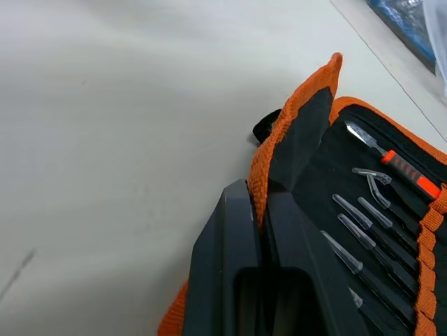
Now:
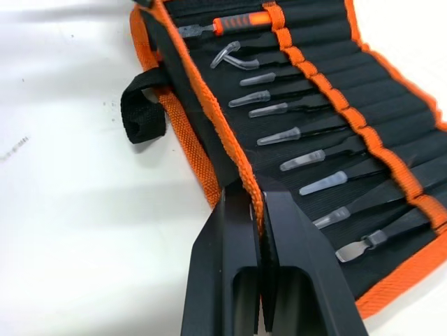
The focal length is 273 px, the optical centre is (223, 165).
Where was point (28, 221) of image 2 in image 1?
out of view
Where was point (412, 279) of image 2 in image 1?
out of view
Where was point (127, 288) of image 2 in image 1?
out of view
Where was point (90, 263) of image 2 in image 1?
out of view
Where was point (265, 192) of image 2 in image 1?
on the gripper
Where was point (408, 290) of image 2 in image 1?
out of view
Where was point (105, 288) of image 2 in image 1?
out of view
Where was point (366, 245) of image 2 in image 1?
out of view
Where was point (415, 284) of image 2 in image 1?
out of view
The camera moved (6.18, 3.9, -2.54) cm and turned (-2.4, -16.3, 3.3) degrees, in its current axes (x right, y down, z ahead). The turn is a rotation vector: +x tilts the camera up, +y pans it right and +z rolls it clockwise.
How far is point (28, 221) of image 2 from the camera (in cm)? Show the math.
Same point in image 1: out of view, so can't triangulate
Estimated depth ≈ 10.7 cm
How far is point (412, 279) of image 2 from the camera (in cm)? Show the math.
Same point in image 1: out of view, so can't triangulate
Estimated depth ≈ 10.6 cm
